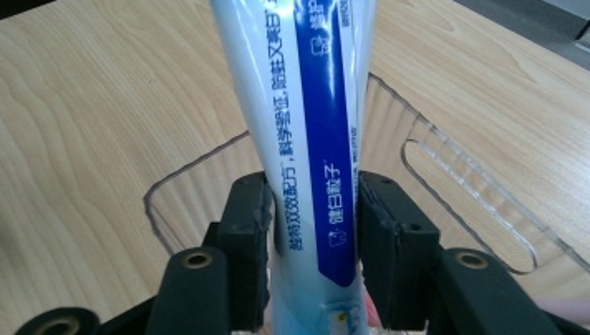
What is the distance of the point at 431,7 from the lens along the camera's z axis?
1.182 ft

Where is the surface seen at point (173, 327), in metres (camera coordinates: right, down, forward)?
(-0.018, 0.024, 0.052)

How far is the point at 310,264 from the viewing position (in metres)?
0.091

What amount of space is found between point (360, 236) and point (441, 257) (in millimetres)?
25

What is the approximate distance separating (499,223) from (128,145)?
0.256m

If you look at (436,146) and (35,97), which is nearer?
(436,146)

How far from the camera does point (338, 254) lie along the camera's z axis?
0.091 m

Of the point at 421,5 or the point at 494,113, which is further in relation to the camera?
the point at 421,5

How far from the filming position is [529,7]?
4.430 feet

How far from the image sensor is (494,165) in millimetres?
250

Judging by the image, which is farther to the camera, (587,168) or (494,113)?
(494,113)

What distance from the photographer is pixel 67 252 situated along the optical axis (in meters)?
0.211

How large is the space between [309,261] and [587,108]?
296 mm

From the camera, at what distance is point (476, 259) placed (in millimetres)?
73

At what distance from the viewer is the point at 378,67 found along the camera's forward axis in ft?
1.015

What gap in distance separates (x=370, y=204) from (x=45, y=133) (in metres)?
0.279

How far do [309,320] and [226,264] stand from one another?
0.037m

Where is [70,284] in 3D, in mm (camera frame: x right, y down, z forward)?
(-131, 68, 200)

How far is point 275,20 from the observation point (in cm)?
8.2

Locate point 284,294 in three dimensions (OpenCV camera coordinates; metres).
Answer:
(-0.003, 0.034, 0.095)

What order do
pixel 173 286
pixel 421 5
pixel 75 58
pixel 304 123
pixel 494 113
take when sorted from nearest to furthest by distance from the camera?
pixel 173 286, pixel 304 123, pixel 494 113, pixel 75 58, pixel 421 5

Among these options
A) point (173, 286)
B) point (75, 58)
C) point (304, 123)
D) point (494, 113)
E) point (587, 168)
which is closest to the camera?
point (173, 286)

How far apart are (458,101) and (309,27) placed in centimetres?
23.9
